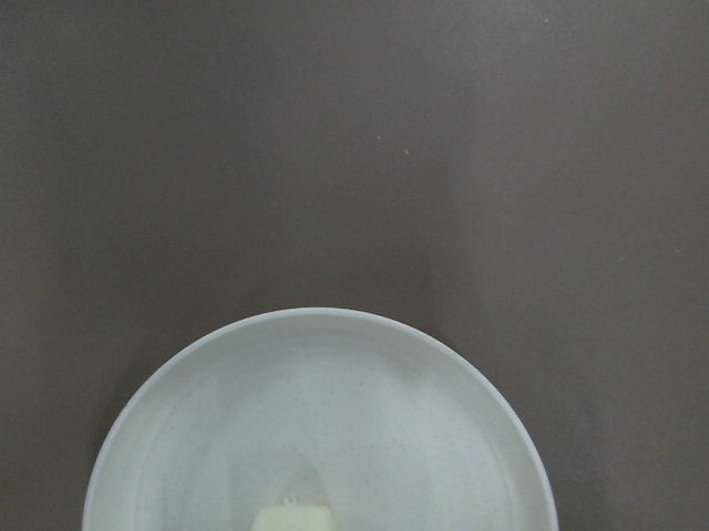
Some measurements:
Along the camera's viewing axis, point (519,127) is 23.7 cm out.
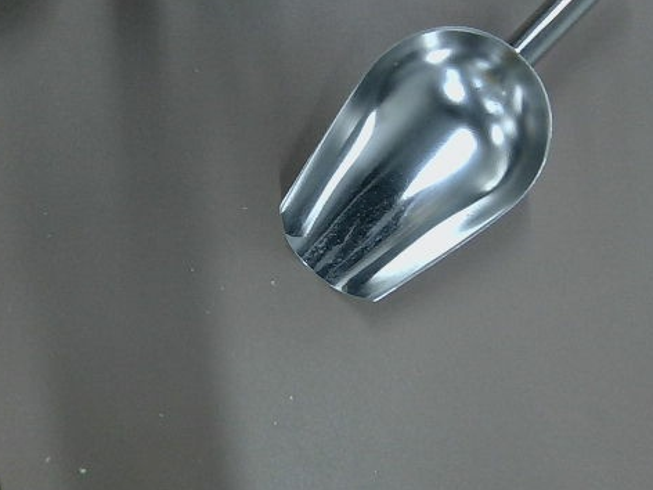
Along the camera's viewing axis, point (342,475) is 35.1 cm out.
